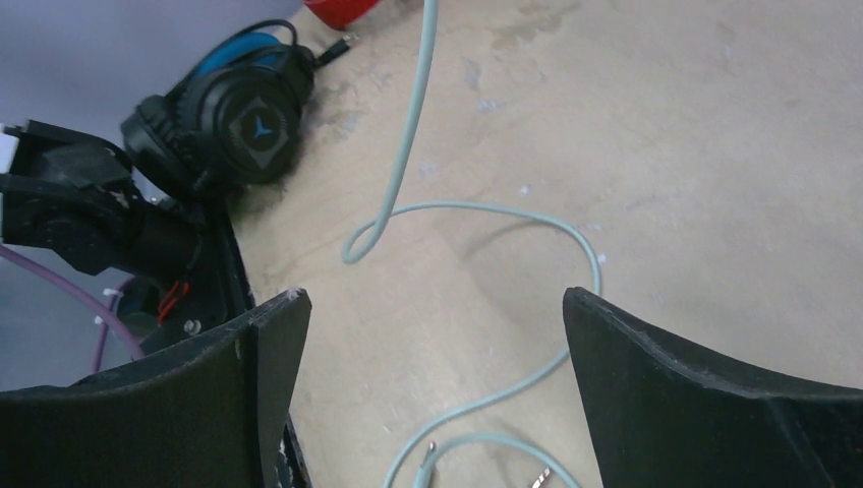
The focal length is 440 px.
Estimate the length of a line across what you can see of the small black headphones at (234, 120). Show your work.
Actual size ≈ 18.7 cm
Opposite edges: (152, 181), (316, 61)
Apparent size = √((316 − 152)² + (181 − 61)²) = 203 px
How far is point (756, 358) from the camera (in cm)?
20.8
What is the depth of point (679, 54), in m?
0.288
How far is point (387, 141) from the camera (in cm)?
37.6
